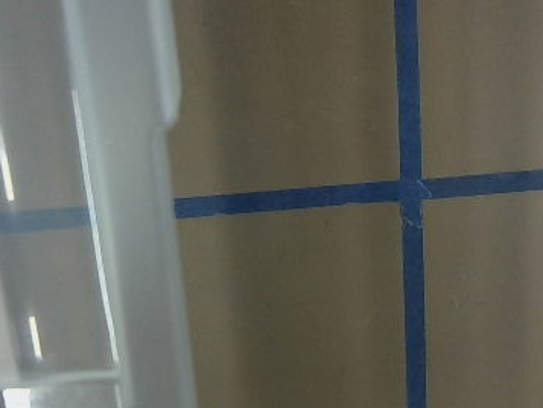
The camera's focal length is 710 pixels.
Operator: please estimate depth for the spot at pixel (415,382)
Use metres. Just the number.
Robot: 0.361
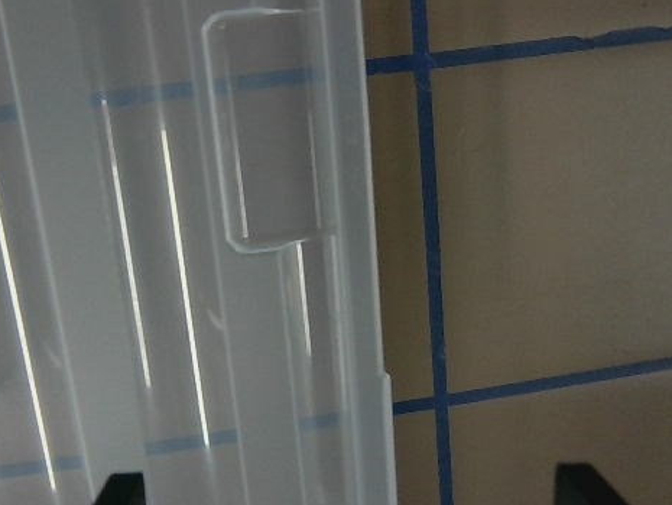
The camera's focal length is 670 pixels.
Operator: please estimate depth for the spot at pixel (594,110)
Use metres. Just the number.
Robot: 0.458
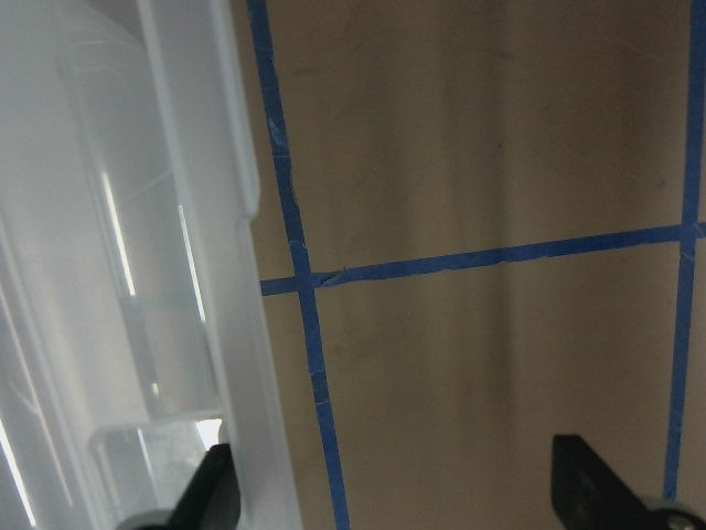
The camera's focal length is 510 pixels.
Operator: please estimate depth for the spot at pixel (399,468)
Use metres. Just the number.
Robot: 0.357
